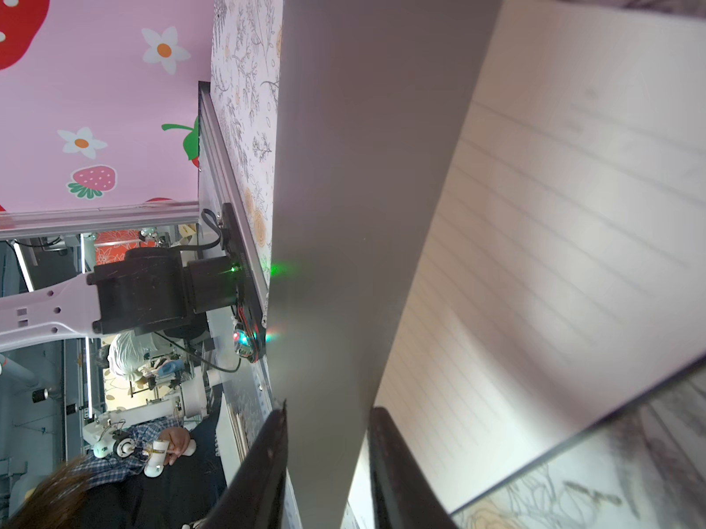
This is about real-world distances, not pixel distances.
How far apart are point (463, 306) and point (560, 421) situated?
0.122 feet

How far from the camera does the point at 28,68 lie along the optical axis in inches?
14.61

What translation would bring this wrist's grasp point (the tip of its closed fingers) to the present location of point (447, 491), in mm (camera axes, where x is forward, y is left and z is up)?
(35, -47, -40)

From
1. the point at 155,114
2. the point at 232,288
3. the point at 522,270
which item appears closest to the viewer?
the point at 522,270

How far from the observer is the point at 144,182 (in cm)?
56.4

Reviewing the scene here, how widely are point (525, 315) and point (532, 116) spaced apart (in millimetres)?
48

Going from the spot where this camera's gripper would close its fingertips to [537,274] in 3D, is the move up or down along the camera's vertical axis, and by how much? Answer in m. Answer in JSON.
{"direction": "up", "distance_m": 0.047}

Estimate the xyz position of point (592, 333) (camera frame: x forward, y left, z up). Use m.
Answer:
(0.076, -0.056, -0.015)

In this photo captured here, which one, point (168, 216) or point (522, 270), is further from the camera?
point (168, 216)

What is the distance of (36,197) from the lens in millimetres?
502

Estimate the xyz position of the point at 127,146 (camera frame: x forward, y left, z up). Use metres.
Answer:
(0.501, 0.410, 0.199)

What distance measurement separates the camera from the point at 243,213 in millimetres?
339

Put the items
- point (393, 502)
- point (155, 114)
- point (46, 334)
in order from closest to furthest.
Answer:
point (393, 502) → point (46, 334) → point (155, 114)

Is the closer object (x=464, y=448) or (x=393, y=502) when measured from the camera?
(x=393, y=502)

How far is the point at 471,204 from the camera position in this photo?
3.67 inches

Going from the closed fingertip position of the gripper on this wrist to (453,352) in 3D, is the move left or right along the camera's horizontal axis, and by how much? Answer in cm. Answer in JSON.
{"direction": "right", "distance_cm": 4.4}

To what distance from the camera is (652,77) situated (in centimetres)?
6.0

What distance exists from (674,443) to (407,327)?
7.6cm

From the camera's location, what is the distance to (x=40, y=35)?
35.3cm

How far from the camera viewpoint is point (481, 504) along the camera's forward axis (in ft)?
0.383

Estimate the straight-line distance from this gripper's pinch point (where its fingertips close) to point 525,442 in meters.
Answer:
0.060

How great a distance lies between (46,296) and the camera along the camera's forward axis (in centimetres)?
23.8

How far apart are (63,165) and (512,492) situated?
72.1cm

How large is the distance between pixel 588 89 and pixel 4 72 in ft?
2.108

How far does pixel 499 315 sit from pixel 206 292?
12.19 inches

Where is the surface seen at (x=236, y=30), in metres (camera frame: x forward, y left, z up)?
(0.280, 0.115, 0.214)

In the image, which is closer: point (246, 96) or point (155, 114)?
point (246, 96)
